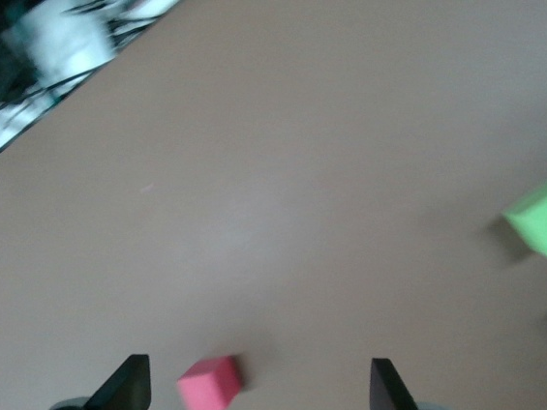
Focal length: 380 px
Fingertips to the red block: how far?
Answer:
The separation between the fingertips and the red block measures 40.9 cm.
